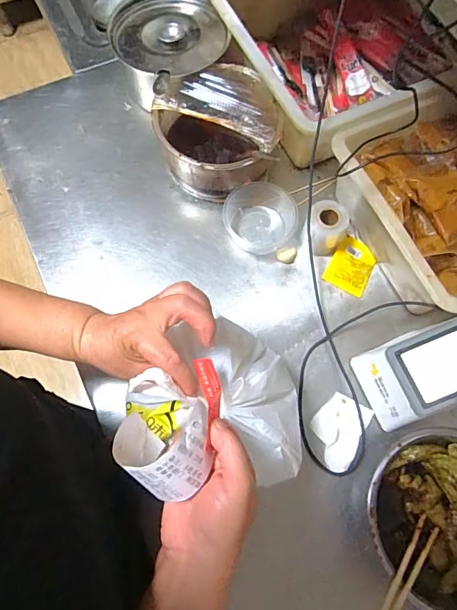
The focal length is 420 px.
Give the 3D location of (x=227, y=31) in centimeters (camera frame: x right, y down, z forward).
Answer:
(-0.2, -39.9, 60.7)

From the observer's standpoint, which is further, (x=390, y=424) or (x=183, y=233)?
(x=183, y=233)

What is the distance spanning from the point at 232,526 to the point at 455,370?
0.458 metres

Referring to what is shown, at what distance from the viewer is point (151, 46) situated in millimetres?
601

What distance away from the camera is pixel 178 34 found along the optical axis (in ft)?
2.002

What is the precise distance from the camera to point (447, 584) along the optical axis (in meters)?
0.449

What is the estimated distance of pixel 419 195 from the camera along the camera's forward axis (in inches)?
20.39

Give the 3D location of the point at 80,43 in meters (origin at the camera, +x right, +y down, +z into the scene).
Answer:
(-0.261, -0.460, 0.731)

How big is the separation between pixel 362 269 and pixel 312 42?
416 mm

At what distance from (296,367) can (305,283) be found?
12.1cm

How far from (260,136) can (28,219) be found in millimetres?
355

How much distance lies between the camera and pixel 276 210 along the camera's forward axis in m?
0.625

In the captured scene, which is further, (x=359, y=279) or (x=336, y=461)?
(x=359, y=279)

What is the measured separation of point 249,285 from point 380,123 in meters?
0.275

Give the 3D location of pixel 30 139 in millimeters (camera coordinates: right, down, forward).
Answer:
(-313, -262, 656)

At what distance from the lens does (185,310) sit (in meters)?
0.323

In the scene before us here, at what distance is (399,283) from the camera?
0.590 metres

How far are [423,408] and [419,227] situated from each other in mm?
231

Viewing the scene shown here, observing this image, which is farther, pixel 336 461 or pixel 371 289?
pixel 371 289

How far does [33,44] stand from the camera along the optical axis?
1842 mm

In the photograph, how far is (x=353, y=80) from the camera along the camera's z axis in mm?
670
